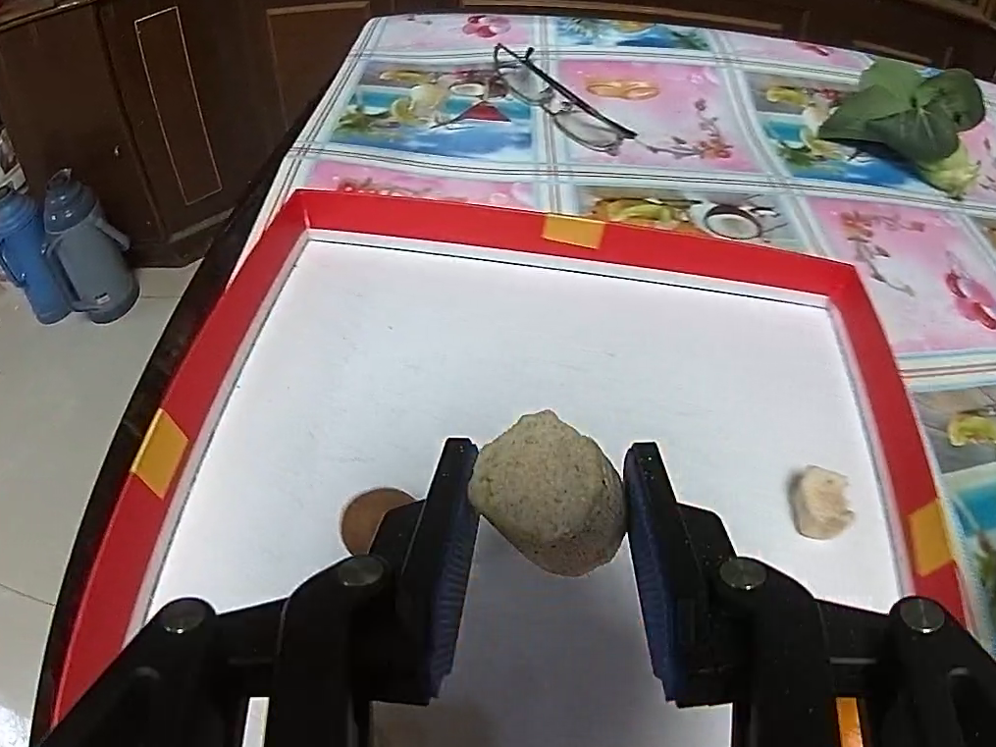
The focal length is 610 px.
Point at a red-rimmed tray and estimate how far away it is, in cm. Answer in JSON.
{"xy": [579, 227], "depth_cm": 24.3}
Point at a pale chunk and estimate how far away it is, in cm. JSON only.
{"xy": [821, 502], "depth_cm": 17.4}
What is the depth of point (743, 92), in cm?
40.3
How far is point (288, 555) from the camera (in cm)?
15.6
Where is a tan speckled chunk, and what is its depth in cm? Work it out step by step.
Position in the image: (550, 497)
Edges: (509, 542), (600, 446)
Apparent size = sqrt((600 - 509)^2 + (542 - 446)^2) = 132 px
True size: about 2.3 cm
Depth = focal length * true size / apparent size = 610 * 2.3 / 132 = 10.6 cm
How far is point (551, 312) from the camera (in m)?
0.24
